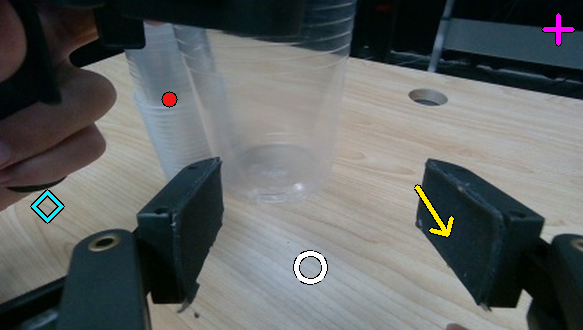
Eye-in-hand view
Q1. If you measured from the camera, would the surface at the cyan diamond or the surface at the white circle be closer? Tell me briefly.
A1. The surface at the white circle is closer to the camera.

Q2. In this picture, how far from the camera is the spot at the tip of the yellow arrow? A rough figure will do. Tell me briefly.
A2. Looks like 87 millimetres.

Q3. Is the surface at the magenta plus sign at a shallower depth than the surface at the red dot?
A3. No

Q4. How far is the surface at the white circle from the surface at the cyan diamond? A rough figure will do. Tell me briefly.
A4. They're about 242 millimetres apart.

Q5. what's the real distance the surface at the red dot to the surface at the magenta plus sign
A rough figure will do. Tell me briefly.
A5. 1690 millimetres

